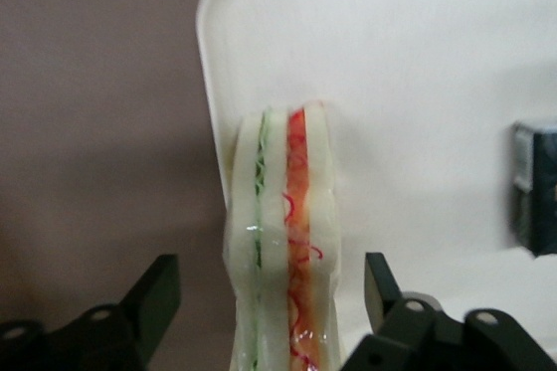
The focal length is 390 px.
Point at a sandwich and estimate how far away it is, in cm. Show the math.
Position in the image: (283, 233)
Endpoints: (224, 237), (339, 236)
Apparent size = sqrt((339 - 224)^2 + (237 - 236)^2) = 115 px
True size ≈ 4.9 cm
Distance from the camera = focal length * true size / apparent size = 390 * 4.9 / 115 = 16.6 cm
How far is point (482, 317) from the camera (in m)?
0.103
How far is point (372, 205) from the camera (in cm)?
23.4
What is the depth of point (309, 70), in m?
0.219
